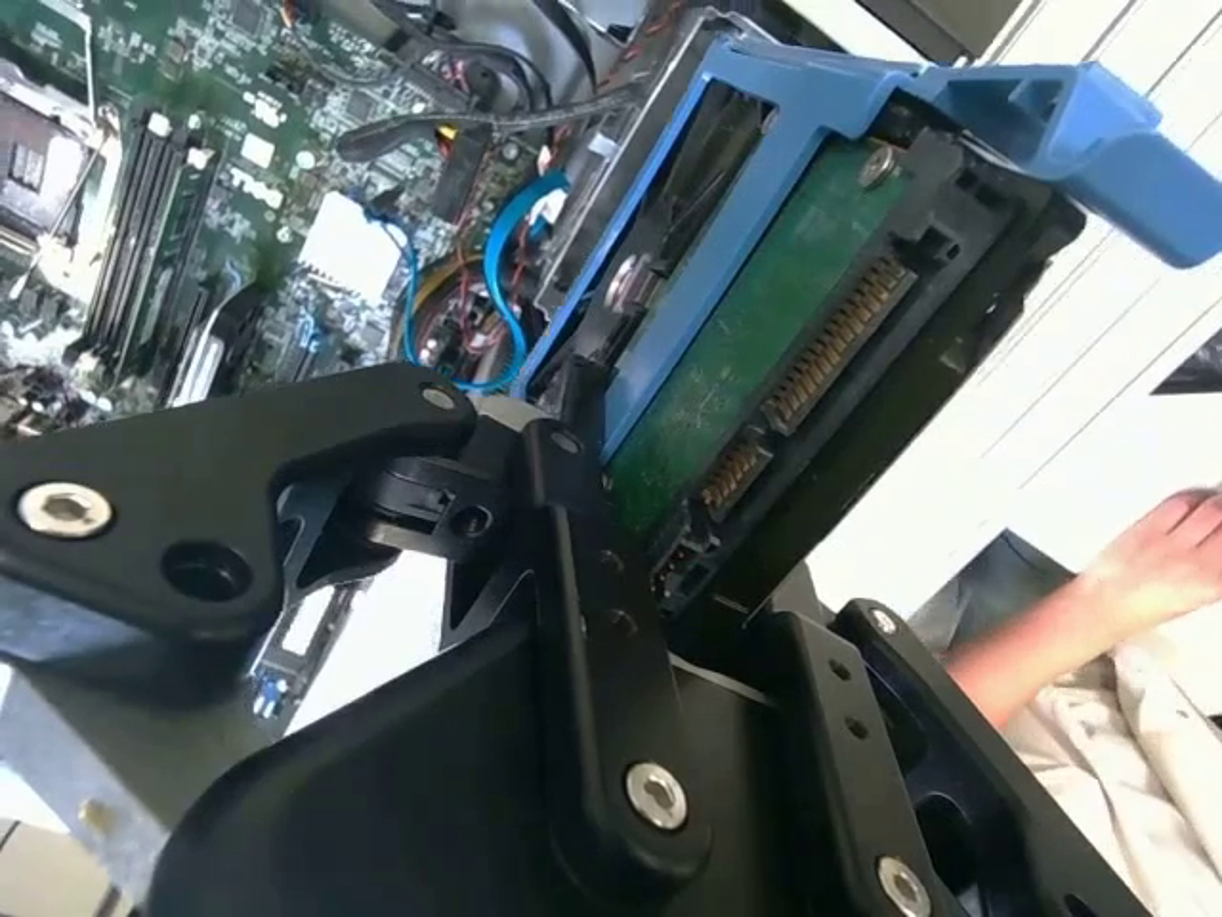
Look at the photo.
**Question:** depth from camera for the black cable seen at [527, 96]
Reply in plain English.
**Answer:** Roughly 365 mm.

